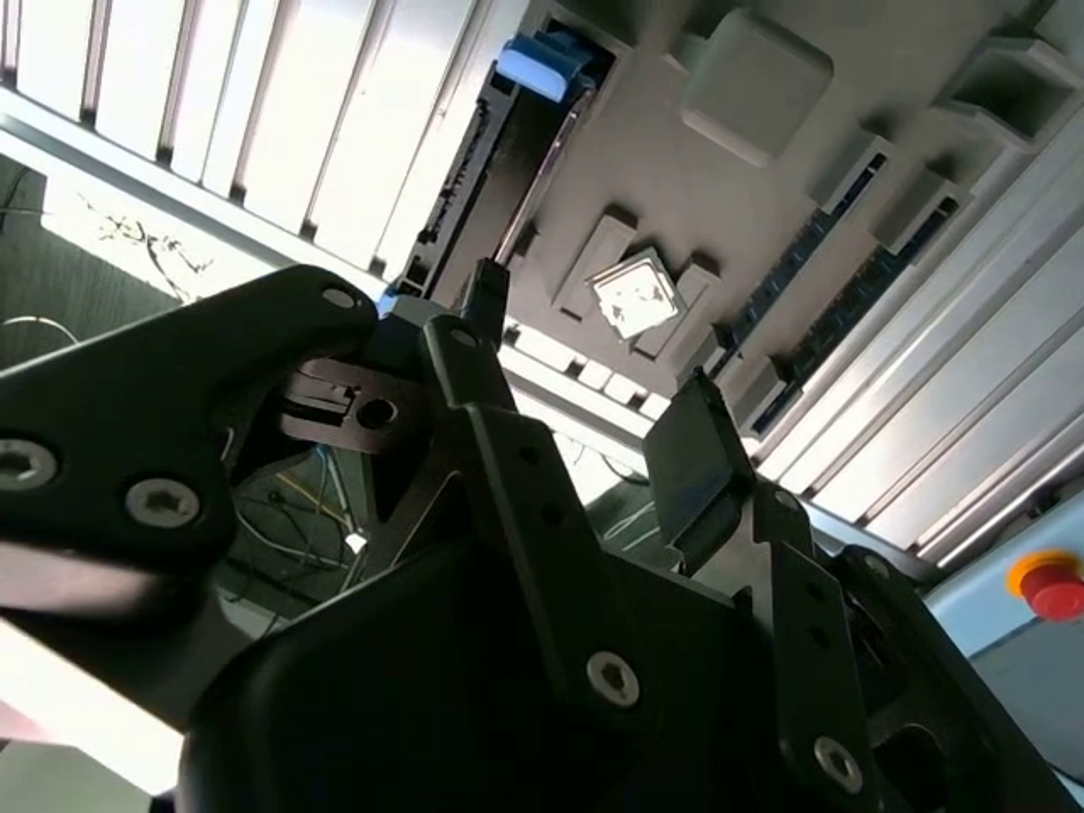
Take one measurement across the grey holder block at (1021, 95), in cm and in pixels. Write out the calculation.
Physical size: about 4.4 cm
Endpoints: (969, 58), (1061, 124)
Apparent size = sqrt((1061 - 969)^2 + (124 - 58)^2) = 113 px
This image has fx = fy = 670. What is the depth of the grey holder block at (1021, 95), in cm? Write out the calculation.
Depth = focal length * physical size / apparent size = 670 * 4.4 / 113 = 26.1 cm
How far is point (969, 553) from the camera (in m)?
0.405
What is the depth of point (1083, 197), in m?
0.298
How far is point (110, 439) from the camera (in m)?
0.065
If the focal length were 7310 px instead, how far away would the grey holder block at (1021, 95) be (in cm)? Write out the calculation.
Depth = focal length * physical size / apparent size = 7310 * 4.4 / 113 = 284.6 cm
